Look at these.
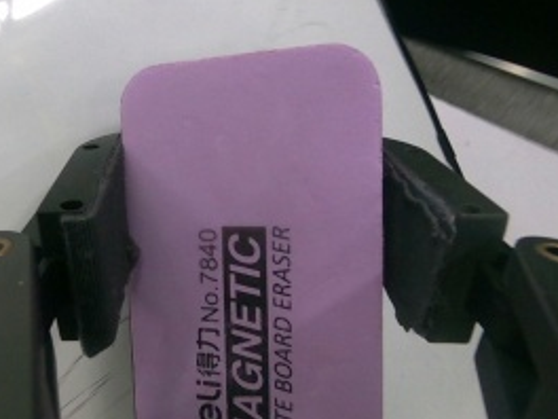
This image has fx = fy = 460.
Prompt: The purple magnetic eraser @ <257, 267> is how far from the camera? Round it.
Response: approx. 4 inches

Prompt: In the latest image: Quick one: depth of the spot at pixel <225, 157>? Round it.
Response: approx. 4 inches

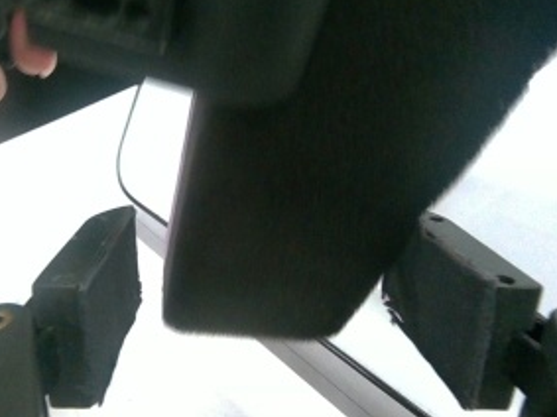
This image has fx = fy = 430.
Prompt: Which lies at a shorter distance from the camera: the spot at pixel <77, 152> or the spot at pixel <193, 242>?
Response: the spot at pixel <193, 242>

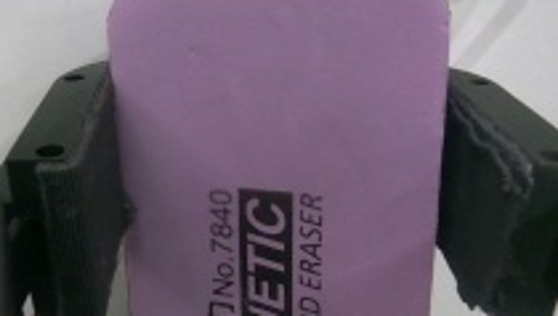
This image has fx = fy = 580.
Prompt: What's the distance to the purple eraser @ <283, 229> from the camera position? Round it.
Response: approx. 4 inches

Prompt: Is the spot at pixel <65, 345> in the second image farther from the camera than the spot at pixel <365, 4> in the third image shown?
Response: no

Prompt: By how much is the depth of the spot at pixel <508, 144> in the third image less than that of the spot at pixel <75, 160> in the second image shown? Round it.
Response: 11 inches

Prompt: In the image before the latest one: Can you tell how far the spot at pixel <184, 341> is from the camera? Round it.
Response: approx. 8 inches

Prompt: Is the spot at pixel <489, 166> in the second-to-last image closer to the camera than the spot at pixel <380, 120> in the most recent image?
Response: no

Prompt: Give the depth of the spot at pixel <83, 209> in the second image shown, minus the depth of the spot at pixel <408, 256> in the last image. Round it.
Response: 8 inches

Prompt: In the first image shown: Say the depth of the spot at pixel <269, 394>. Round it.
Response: approx. 4 inches

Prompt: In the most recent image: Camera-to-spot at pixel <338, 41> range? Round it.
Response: approx. 4 inches

